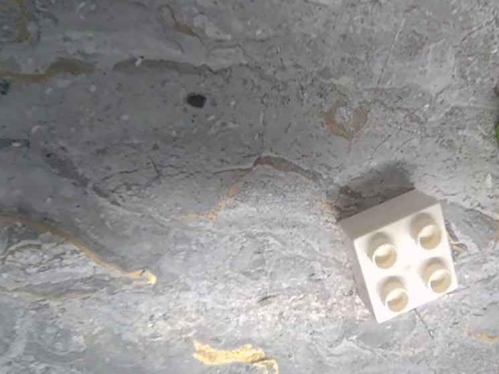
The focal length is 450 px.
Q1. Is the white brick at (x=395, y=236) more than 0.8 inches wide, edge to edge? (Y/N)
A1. Y

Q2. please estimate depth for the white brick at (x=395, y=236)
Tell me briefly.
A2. Looking through the camera, the white brick at (x=395, y=236) is about 15.0 centimetres away.

